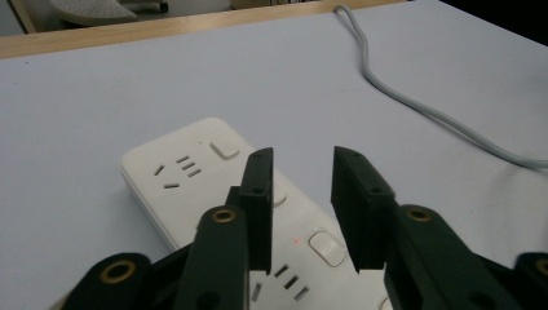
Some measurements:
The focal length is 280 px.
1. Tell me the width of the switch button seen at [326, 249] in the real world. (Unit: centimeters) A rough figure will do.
1cm.
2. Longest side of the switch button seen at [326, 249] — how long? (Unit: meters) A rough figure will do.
0.02m.
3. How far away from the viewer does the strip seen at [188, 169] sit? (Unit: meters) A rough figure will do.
0.16m.
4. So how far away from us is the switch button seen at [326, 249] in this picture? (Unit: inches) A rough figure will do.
5in.
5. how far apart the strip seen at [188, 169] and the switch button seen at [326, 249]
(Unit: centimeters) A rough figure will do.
9cm.
